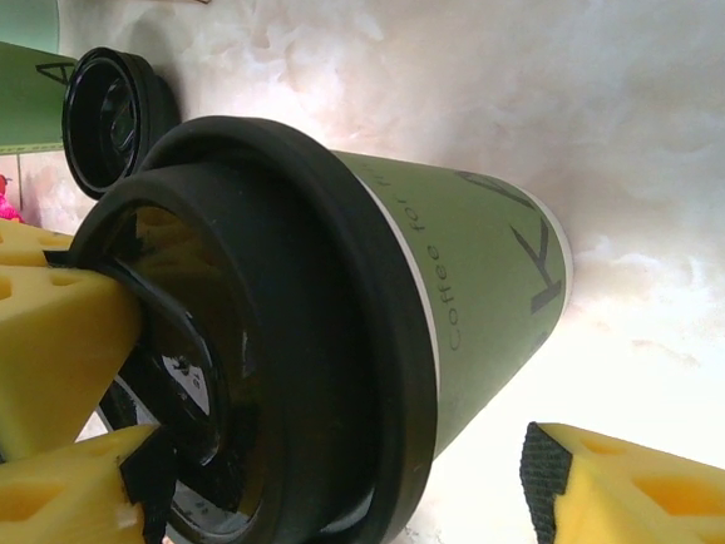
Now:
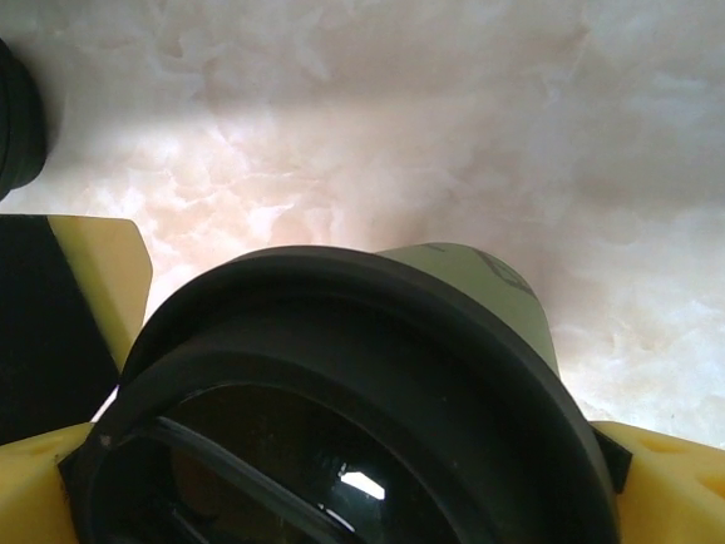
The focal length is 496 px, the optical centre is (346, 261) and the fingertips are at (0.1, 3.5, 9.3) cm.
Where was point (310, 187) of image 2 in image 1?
[373, 144]
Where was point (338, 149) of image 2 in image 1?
[394, 102]
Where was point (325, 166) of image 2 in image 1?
[385, 120]
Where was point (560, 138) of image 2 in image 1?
[606, 44]
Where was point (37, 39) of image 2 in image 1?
[173, 59]
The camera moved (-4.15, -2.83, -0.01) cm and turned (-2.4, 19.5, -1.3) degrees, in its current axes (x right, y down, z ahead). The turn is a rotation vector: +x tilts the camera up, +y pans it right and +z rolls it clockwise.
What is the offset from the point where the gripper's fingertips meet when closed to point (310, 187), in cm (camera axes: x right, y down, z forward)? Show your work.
Same point in image 1: (373, 144)
Lens distortion: small
Corrected for the turn = (373, 144) rotated by (2.4, -19.5, 1.3) degrees = (203, 115)
Shift in x = 203 - 310 = -107 px
Pixels from centre = 203 - 346 = -143 px
Depth = (focal length * move right - pixels from centre * move ahead) / shift = (496 * (-4.15) - (-143) * (-0.01)) / (-107) = (-2058.4 - 1.43) / (-107) = -2059.83 / (-107) = 19.3 cm
Right of the camera = (x - centre x) * depth / focal length = (310 - 346) * 19.3 / 496 = -1.4 cm
Down from the camera = (y - centre y) * depth / focal length = (187 - 261) * 19.3 / 496 = -2.9 cm
Offset = (right, down, depth) - fingertips = (-1.4, -2.9, 19.3) - (0.1, 3.5, 9.3) = (-1.5, -6.4, 10.0) cm
Would the fingertips close on that exact spot? no
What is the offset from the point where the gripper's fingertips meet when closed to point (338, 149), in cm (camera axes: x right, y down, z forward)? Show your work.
Same point in image 1: (394, 102)
Lens distortion: small
Corrected for the turn = (394, 102) rotated by (2.4, -19.5, 1.3) degrees = (226, 74)
Shift in x = 226 - 338 = -112 px
Pixels from centre = 226 - 346 = -120 px
Depth = (focal length * move right - pixels from centre * move ahead) / shift = (496 * (-4.15) - (-120) * (-0.01)) / (-112) = (-2058.4 - 1.2) / (-112) = -2059.6 / (-112) = 18.4 cm
Right of the camera = (x - centre x) * depth / focal length = (338 - 346) * 18.4 / 496 = -0.3 cm
Down from the camera = (y - centre y) * depth / focal length = (149 - 261) * 18.4 / 496 = -4.2 cm
Offset = (right, down, depth) - fingertips = (-0.3, -4.2, 18.4) - (0.1, 3.5, 9.3) = (-0.4, -7.7, 9.1) cm
Would the fingertips close on that exact spot? no
